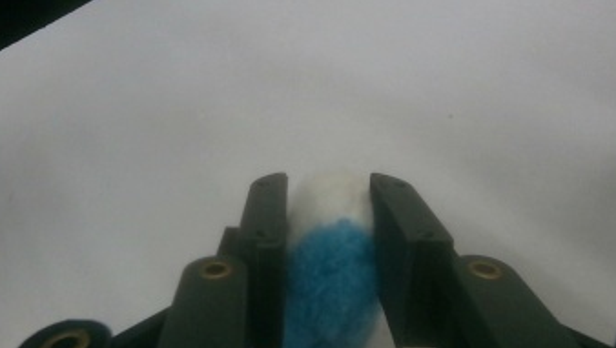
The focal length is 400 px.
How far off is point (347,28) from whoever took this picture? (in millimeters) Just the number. 235
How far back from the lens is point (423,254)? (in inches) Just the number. 2.8
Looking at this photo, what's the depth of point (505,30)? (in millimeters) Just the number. 207
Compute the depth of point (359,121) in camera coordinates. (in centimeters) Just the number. 19.0
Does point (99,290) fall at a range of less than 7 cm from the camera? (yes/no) no
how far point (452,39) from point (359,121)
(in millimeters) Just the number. 72
